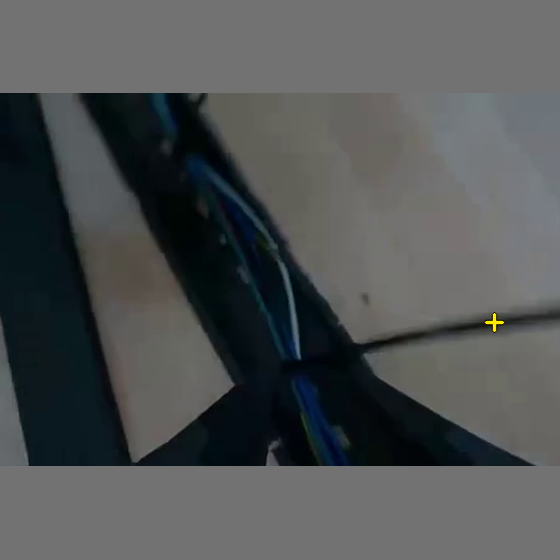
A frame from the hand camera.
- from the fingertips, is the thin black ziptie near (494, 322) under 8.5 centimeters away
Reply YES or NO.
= NO
